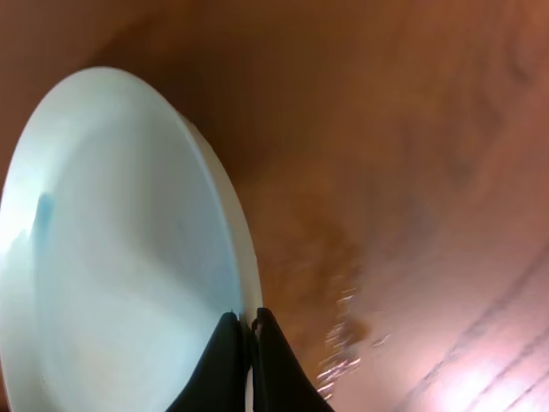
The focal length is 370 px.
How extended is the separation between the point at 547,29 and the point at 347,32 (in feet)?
0.290

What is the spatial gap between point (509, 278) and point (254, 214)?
0.128 metres

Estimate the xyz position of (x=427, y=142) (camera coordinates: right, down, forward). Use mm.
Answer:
(75, -31, 191)

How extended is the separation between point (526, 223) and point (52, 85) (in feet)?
0.903

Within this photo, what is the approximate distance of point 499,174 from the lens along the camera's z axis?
7.36 inches

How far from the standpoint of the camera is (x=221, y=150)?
0.676 ft

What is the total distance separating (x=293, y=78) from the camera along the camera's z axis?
0.199 meters

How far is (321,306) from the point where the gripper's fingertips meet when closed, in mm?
115

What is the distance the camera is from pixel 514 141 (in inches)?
7.30

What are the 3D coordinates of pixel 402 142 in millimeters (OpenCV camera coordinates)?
(63, -32, 193)

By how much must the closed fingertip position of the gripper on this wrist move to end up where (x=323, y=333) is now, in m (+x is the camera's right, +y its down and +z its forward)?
(0.036, 0.034, 0.108)

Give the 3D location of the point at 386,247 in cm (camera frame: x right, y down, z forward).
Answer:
(5.6, 2.1, 19.6)

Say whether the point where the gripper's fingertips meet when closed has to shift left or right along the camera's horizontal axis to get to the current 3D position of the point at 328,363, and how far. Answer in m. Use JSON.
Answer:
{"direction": "right", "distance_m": 0.039}

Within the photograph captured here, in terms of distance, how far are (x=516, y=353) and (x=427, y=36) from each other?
0.523 feet

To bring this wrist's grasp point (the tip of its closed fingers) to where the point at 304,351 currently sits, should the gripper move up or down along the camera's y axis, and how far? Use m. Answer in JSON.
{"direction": "down", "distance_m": 0.045}

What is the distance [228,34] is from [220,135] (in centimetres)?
5.6

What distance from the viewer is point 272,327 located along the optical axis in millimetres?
83

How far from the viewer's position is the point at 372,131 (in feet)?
0.638

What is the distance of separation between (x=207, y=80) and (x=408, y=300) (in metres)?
0.159

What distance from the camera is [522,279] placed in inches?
7.39

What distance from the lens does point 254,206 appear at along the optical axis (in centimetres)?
20.5

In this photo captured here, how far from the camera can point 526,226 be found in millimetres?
186
